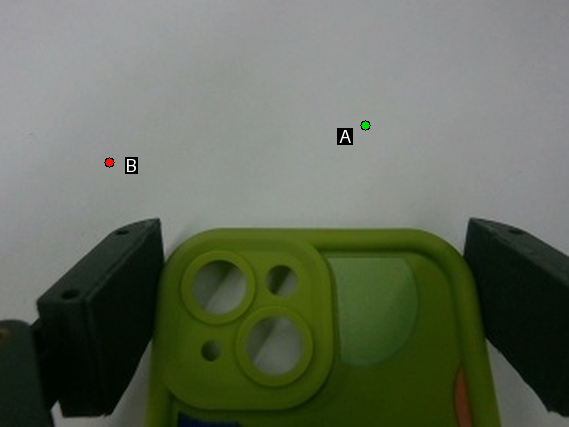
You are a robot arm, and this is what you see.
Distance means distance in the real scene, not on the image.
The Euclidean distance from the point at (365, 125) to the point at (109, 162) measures 0.080 m.
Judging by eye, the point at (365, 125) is 0.122 m from the camera.
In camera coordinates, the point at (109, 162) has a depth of 0.116 m.
